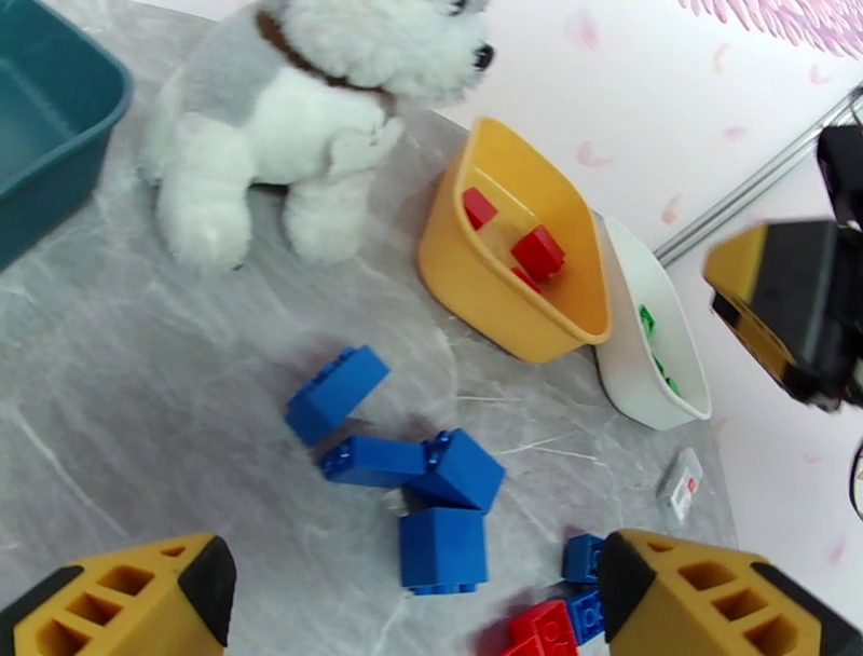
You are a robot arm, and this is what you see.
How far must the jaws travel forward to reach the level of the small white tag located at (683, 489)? Looks like 8.6 in.
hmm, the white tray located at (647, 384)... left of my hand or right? From what I can see, right.
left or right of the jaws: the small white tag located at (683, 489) Right, no doubt.
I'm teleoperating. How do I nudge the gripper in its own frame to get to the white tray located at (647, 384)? It's 8.0 in right, 4.7 in down and 9.8 in forward in the gripper's frame.
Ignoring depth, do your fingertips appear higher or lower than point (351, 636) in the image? The fingertips are higher in the image.
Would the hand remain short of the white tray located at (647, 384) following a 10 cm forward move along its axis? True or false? True
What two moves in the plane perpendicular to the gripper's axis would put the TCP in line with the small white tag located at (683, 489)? Shift 10.9 in right and 9.3 in down.
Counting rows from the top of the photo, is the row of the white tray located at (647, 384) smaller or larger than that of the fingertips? The row number is smaller for the white tray located at (647, 384).
